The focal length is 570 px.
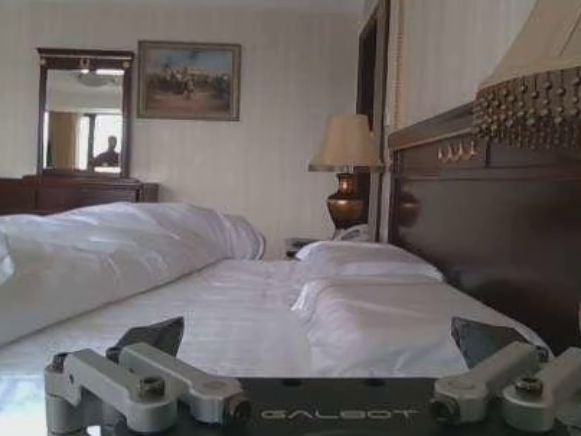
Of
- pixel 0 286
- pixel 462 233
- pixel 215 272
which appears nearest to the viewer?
pixel 0 286

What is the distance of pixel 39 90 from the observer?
4313 millimetres

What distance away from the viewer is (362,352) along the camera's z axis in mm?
1004

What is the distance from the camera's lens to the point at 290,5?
4366 millimetres

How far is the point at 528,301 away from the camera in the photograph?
1.26 meters

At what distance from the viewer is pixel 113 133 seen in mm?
4373

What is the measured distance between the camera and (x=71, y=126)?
4356mm

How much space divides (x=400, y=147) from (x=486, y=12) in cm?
92.2

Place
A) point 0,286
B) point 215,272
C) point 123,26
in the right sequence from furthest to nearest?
point 123,26 → point 215,272 → point 0,286

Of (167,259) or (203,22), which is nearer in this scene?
(167,259)

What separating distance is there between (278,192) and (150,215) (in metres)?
2.52

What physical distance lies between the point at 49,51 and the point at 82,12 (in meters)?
0.41

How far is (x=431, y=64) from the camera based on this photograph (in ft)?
7.47

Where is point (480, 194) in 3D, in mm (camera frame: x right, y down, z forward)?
(531, -67, 1571)

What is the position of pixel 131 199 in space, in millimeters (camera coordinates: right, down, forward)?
(-1118, -129, 3989)

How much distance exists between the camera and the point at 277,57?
439.5 centimetres

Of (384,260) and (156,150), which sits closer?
(384,260)

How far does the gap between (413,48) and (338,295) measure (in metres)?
1.68

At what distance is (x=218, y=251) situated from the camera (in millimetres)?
2364

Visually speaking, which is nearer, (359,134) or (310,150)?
(359,134)

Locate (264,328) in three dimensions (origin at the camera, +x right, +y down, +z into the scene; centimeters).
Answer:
(-6.5, 27.6, 142.9)

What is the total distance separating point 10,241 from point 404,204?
5.336ft

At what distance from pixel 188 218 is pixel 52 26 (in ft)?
9.89
